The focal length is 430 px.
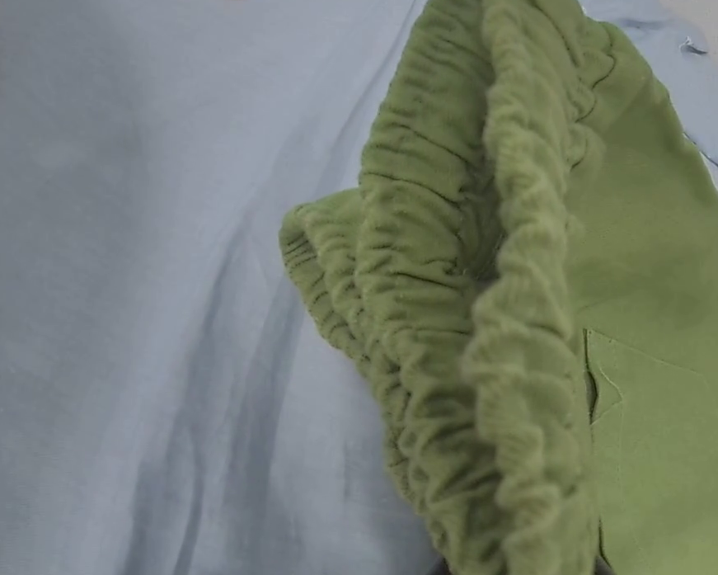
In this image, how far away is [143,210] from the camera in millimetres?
118

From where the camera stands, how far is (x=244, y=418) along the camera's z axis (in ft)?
0.344

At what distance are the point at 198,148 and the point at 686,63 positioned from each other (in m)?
0.589

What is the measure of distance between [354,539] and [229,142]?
12.1 centimetres

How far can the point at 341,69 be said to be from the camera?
7.04 inches

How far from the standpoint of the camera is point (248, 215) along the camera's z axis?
0.131 metres

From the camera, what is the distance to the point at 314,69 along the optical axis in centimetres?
17.2

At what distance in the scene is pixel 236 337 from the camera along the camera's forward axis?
11.4 centimetres

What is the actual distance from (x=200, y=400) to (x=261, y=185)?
67 mm

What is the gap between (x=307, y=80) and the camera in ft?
0.548

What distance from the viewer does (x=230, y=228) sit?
0.416 ft

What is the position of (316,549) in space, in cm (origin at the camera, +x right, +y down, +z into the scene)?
(-1.4, 6.1, 9.6)

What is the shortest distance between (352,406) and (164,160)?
0.089 metres

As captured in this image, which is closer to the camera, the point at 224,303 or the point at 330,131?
the point at 224,303

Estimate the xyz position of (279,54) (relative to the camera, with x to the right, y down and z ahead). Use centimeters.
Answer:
(-3.7, -9.2, 16.9)

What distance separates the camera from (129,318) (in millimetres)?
105

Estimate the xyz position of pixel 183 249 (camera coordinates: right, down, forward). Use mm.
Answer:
(-47, -10, 118)

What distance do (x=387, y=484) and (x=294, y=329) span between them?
4.8cm

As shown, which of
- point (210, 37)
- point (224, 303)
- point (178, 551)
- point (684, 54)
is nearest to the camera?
point (178, 551)

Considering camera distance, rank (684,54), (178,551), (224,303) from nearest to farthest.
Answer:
1. (178,551)
2. (224,303)
3. (684,54)

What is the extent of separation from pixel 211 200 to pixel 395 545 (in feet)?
0.350

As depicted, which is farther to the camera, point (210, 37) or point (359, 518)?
point (210, 37)

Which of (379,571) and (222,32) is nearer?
(379,571)
